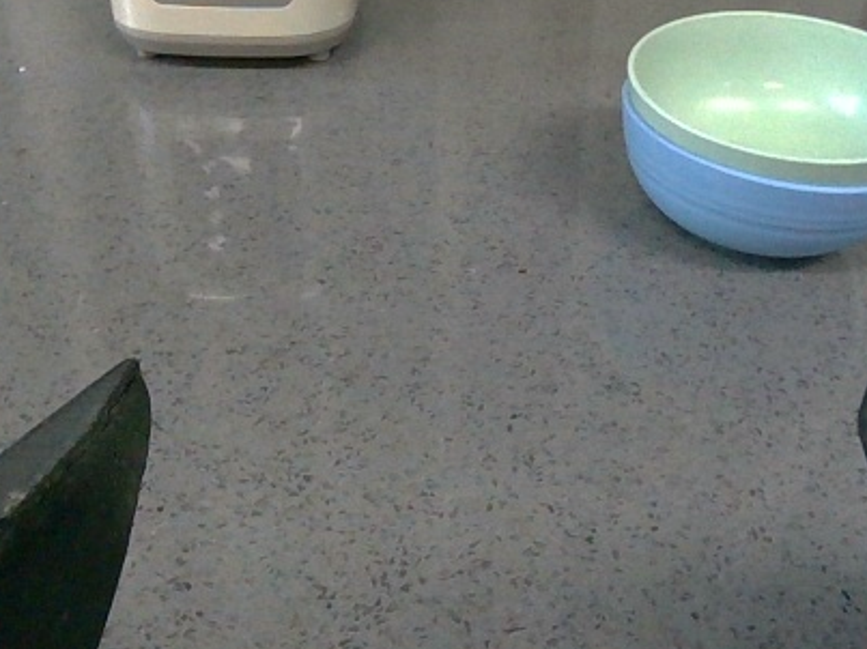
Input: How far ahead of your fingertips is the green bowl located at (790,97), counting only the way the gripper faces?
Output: 31.6cm.
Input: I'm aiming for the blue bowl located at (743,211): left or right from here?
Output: Right.
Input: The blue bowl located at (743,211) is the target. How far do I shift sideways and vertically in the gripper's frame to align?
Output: Right: 12.1cm / down: 9.9cm.
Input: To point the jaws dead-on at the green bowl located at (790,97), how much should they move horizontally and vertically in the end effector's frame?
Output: Right: 17.7cm / down: 9.3cm.
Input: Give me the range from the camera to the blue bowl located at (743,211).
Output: 33.7cm.
